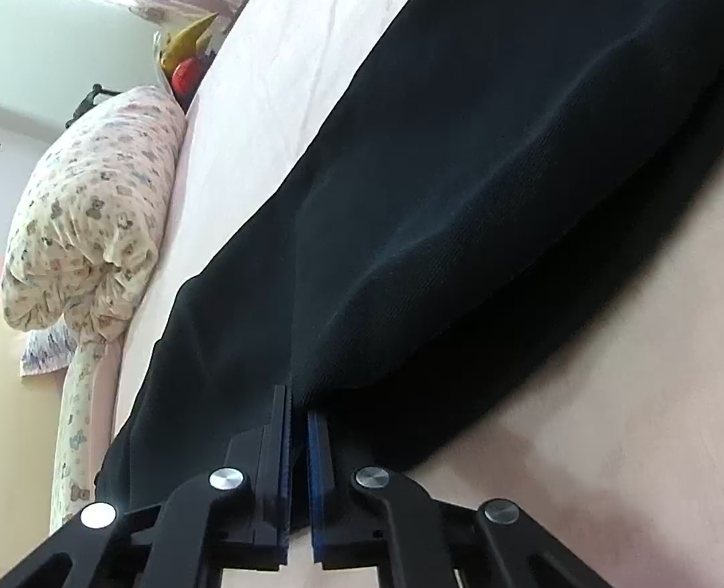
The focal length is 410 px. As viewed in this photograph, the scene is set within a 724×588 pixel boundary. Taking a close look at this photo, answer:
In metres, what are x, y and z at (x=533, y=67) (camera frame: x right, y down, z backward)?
(0.064, -0.079, -0.123)

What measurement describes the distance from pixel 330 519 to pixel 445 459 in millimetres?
72

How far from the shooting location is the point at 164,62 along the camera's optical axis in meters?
1.48

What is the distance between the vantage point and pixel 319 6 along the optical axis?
395 mm

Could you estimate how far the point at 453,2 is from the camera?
0.484 feet

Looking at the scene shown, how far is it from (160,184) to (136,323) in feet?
1.00

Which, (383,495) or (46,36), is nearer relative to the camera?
(383,495)

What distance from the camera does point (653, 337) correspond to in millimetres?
85

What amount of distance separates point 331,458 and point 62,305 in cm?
100.7

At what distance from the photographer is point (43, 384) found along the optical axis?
1.02 meters

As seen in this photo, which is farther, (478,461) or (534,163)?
(478,461)

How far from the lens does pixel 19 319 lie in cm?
74.7

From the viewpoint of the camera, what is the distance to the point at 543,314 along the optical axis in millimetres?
116

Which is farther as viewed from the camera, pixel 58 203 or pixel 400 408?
pixel 58 203

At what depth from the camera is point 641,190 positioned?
9.6cm

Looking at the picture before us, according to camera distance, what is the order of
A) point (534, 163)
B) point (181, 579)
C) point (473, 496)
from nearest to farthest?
point (181, 579), point (534, 163), point (473, 496)

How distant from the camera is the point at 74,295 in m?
0.80

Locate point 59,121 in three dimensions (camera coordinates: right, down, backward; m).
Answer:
(-1.851, -1.104, -1.919)

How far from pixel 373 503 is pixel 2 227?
218.7 centimetres

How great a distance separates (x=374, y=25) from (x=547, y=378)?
278 mm

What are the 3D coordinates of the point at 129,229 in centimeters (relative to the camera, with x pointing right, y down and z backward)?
(-41.7, -11.8, -65.9)

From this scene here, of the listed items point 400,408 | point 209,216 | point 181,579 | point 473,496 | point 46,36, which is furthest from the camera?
point 46,36

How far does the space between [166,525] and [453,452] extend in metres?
0.10
